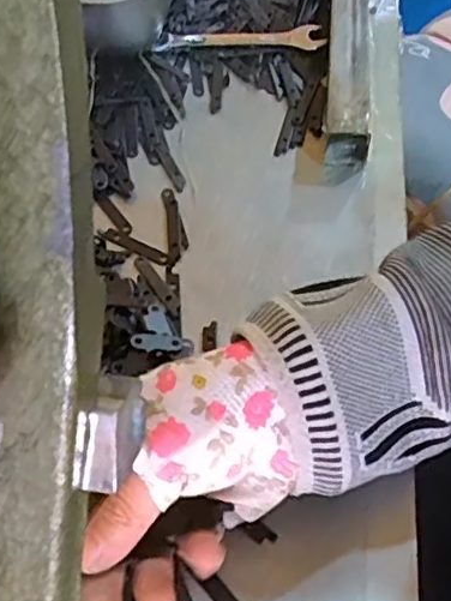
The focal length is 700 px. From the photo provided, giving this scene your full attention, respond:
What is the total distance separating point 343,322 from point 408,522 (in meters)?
0.114

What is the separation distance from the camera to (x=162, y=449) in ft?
0.901

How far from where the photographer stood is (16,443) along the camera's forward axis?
153mm

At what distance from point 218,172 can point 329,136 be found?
0.080m

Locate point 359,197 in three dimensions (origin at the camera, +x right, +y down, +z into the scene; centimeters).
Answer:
(9.0, -7.0, 46.6)

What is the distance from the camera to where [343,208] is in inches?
18.19

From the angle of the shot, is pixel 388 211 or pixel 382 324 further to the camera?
pixel 388 211

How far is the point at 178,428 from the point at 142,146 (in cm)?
27.7

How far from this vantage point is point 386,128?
0.495 meters

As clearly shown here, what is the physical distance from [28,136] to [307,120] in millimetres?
400

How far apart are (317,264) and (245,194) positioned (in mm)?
74

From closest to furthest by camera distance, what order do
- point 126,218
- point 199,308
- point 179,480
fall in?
point 179,480 < point 199,308 < point 126,218

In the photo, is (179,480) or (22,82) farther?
(179,480)

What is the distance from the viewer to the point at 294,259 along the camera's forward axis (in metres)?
0.439

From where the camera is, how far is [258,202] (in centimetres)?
46.7

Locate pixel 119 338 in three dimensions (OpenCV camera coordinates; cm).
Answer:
(-6.0, 2.1, 39.5)

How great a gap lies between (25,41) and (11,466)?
0.294 ft

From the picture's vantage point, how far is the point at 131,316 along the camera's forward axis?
41.4 centimetres

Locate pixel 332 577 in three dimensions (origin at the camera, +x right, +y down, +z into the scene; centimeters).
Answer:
(5.0, 12.9, 33.7)

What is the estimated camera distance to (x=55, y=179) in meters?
0.131

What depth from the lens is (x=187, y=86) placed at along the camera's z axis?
534 millimetres

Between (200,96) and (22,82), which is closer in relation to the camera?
(22,82)

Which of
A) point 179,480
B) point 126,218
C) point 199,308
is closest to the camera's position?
point 179,480
